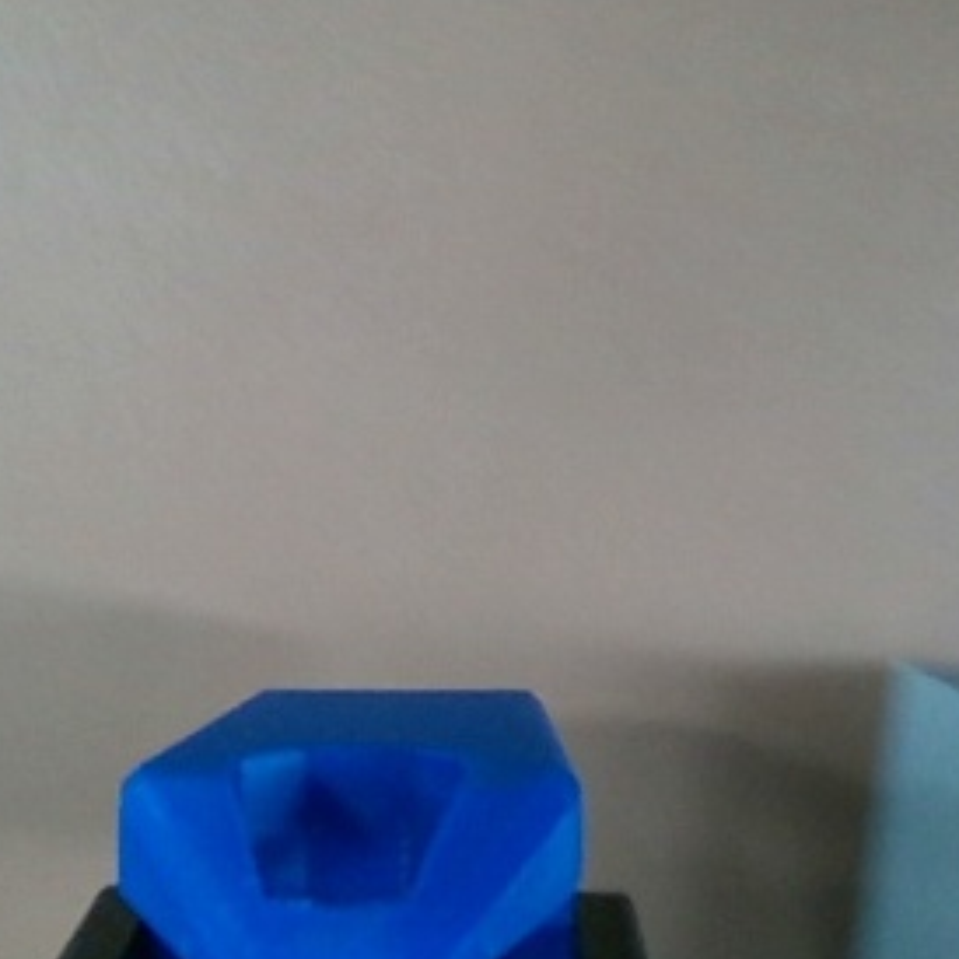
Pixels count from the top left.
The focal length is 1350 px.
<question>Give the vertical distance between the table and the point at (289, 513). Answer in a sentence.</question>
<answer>Its height is 0 mm.</answer>
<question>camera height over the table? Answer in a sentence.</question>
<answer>It's 276 mm up.</answer>
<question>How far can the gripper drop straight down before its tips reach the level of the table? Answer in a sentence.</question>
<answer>The tips are 123 mm up.</answer>
